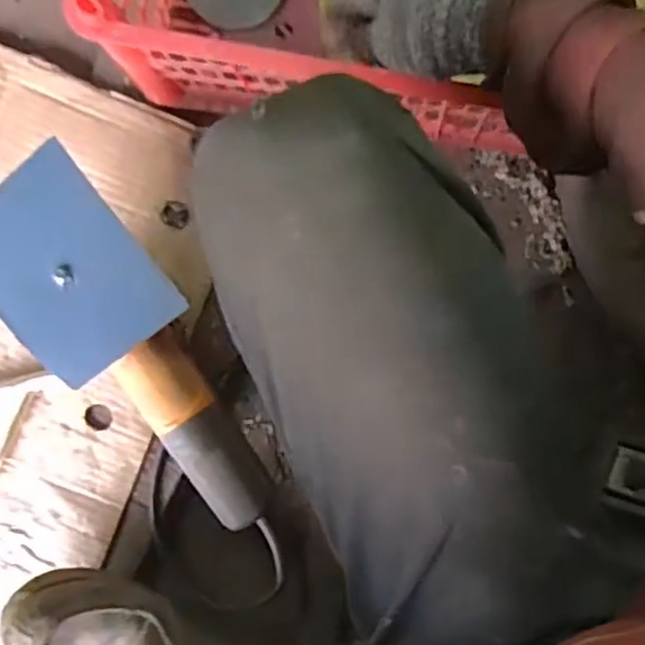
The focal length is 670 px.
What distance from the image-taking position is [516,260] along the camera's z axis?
23.72 inches

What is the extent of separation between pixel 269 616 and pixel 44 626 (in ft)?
0.592

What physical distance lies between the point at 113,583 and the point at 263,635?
0.134 m

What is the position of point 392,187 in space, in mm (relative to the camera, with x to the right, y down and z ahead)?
(31, -57, 293)

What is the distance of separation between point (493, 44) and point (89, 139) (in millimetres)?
360

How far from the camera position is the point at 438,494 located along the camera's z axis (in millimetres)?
305

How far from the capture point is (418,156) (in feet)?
1.003

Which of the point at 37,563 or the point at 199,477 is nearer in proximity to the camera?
the point at 199,477

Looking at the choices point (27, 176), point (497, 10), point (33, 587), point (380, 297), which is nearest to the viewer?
point (380, 297)

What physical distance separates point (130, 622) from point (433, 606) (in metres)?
0.319

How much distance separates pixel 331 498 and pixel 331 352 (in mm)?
98

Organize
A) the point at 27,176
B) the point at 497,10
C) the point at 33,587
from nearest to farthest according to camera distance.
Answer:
the point at 497,10
the point at 27,176
the point at 33,587

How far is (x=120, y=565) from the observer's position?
0.590m

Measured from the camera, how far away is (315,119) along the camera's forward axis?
0.972ft

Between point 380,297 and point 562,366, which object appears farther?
point 562,366

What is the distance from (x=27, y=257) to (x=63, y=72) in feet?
0.622

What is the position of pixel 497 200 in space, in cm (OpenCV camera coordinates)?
(15.7, -10.8, 59.9)

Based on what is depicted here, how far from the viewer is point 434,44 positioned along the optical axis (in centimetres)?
40.8

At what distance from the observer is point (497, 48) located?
37.5cm

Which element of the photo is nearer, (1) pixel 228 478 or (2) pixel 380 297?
(2) pixel 380 297

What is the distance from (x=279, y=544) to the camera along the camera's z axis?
1.943ft

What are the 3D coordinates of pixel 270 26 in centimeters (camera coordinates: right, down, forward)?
(-4.0, -23.7, 57.1)

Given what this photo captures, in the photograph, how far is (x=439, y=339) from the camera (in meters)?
0.298
